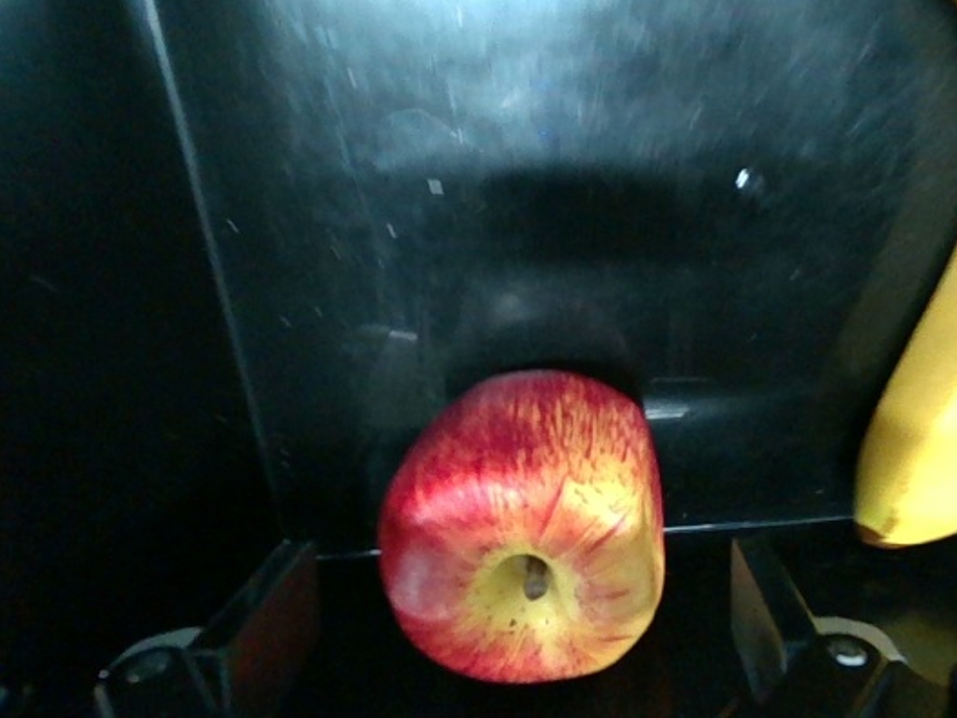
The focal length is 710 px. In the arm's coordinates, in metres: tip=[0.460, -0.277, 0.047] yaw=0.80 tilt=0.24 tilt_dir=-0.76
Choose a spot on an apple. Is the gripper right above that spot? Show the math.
Apple: pixel (521, 519)
Where the gripper would land: (528, 556)
Error right in the picture ≈ -0.001 m
Error up in the picture ≈ 0.017 m
Picture right, in the arm's axes = (cos(yaw), sin(yaw)) = (cos(0.80), sin(0.80)) = (0.697, 0.717)
Picture up, in the arm's axes = (-sin(yaw), cos(yaw)) = (-0.717, 0.697)
Move = error right * picture right + error up * picture up = -0.001 * (0.697, 0.717) + 0.017 * (-0.717, 0.697) = (-0.013, 0.011) m
Target = tip + move = (0.460, -0.277) + (-0.013, 0.011) = (0.447, -0.266) m
Distance to move = sqrt((-0.013)^2 + 0.011^2) = 0.017 m
Lined up (within 0.02 m)? 0.017 < 0.02, so yes
